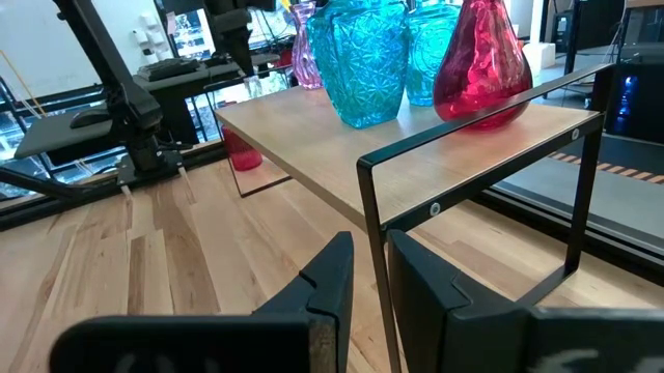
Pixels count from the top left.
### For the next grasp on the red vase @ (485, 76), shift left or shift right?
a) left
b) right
b) right

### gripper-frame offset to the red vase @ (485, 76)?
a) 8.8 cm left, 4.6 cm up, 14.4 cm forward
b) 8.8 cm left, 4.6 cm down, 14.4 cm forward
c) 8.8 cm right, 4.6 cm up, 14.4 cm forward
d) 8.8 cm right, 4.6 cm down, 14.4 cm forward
c) 8.8 cm right, 4.6 cm up, 14.4 cm forward

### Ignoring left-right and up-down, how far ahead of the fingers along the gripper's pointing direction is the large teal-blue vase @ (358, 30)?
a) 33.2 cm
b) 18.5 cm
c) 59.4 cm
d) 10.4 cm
b) 18.5 cm

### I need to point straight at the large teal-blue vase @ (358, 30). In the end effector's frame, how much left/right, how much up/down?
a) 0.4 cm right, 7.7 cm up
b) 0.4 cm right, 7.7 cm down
a) 0.4 cm right, 7.7 cm up

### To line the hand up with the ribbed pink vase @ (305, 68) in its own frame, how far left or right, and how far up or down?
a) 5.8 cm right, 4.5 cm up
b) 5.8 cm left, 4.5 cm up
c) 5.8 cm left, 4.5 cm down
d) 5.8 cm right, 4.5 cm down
b) 5.8 cm left, 4.5 cm up

